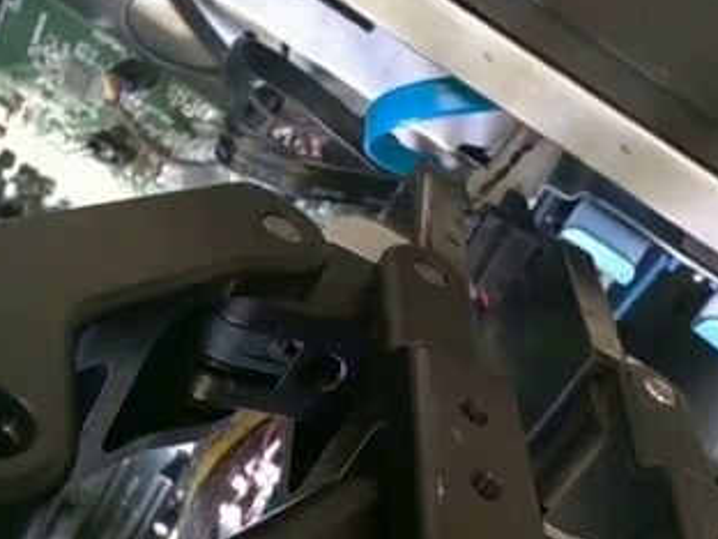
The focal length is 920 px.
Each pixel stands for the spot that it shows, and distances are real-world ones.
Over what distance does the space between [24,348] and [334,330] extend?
0.139 feet

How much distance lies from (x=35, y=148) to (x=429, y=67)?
0.206m

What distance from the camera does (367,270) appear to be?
12.2 cm

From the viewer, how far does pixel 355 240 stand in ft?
0.420

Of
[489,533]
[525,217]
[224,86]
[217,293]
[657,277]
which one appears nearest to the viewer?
[489,533]

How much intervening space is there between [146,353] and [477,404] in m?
0.036

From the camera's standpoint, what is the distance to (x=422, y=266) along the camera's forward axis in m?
0.120

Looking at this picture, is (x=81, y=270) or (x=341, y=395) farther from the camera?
(x=341, y=395)

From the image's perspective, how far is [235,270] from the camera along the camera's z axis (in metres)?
0.103

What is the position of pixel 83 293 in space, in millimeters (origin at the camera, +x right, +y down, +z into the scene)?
(-25, 2, 88)

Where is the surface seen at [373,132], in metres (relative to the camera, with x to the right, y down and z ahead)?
(0.003, -0.027, 0.179)

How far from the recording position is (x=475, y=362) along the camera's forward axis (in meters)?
0.102

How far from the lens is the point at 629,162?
152mm

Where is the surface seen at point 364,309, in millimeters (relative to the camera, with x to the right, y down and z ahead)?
(1, 5, 115)

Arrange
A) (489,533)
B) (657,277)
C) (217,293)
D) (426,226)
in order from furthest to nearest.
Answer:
(657,277) → (426,226) → (217,293) → (489,533)

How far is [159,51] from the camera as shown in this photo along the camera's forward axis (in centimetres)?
35.2

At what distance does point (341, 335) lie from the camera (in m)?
0.114

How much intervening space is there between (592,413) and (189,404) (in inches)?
2.05

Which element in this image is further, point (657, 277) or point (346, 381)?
point (657, 277)

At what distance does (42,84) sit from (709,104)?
0.940 ft

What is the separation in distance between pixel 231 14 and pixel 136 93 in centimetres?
4.8

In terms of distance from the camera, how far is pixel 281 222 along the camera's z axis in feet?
0.378
